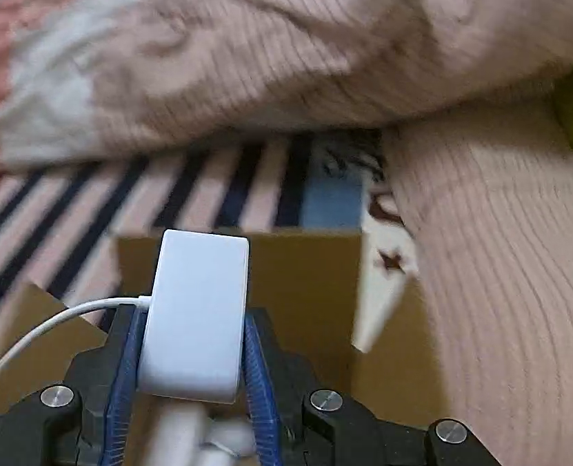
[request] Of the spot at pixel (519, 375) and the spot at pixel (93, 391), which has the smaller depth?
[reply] the spot at pixel (93, 391)
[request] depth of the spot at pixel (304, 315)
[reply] 22.1 cm
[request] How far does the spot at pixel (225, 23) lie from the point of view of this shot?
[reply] 46.0 cm
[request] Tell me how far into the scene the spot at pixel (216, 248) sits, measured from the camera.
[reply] 13.0 cm
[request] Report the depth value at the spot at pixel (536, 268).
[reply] 30.6 cm
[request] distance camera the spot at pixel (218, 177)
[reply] 51.5 cm
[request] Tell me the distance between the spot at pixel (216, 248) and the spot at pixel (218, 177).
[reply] 39.7 cm
